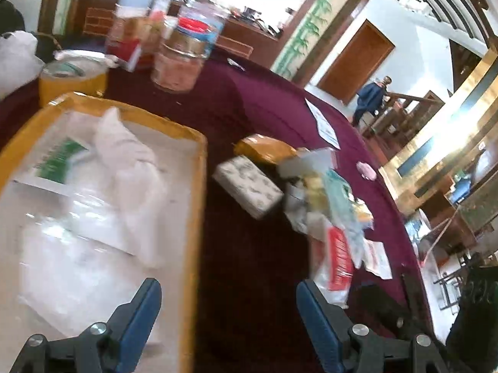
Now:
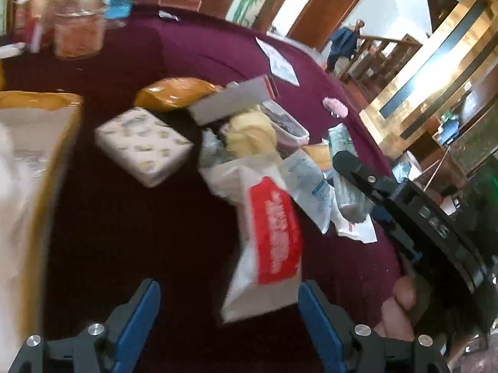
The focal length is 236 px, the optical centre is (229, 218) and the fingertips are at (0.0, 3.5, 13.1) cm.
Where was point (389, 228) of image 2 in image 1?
[404, 270]
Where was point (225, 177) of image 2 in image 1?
[313, 221]
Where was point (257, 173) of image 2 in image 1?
[330, 222]
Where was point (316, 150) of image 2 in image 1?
[355, 207]
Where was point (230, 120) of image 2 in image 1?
[304, 179]
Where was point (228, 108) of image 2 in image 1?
[305, 170]
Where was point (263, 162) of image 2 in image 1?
[333, 215]
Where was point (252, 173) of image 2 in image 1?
[329, 222]
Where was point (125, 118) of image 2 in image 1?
[238, 163]
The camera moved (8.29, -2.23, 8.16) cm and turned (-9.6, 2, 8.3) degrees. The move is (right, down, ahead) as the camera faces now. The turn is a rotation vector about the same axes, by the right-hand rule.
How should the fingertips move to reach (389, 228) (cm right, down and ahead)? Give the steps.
Match in image 1: (404, 270)
Lens distortion: too large to triangulate
Depth ≈ 18.0 cm
Right of the camera ≈ 14.8 cm
Down from the camera ≈ 0.9 cm
From the fingertips = (right, down, depth) - fingertips = (14.8, 0.9, 18.0) - (0.0, 3.5, 13.1) = (14.8, -2.6, 4.9) cm
Would the fingertips close on that exact spot? no
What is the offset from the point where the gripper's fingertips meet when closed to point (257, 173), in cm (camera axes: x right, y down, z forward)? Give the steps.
Match in image 1: (330, 222)
Lens distortion: too large to triangulate
Depth ≈ 16.6 cm
Right of the camera ≈ 2.1 cm
Down from the camera ≈ -3.3 cm
From the fingertips = (right, down, depth) - fingertips = (2.1, -3.3, 16.6) - (0.0, 3.5, 13.1) = (2.1, -6.8, 3.5) cm
Would the fingertips close on that exact spot? no
